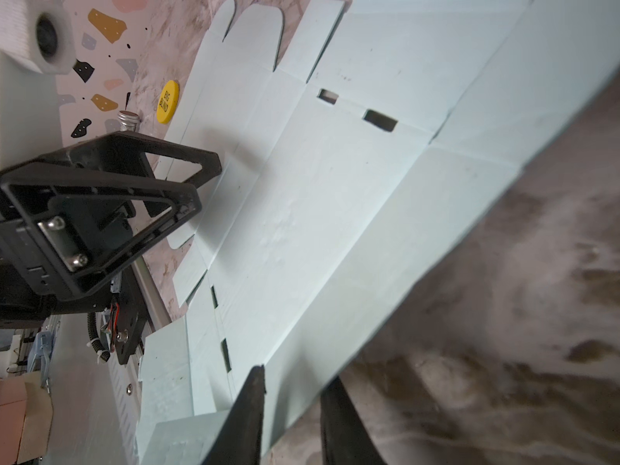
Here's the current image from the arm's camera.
Please tell me the depth of point x=64, y=211 as seen from the camera. -> 121 millimetres
Which is farther away in this picture, point x=394, y=122 or point x=214, y=107? -> point x=214, y=107
Depth of point x=64, y=255 from the viewer? -> 125 millimetres
Does the gap between the lens and point x=328, y=136 exceed 110 millimetres? Return a boolean. -> true
What's the depth of point x=276, y=387 in this frame? -> 133 millimetres
For this image, determine the depth of point x=358, y=92. -> 125 millimetres
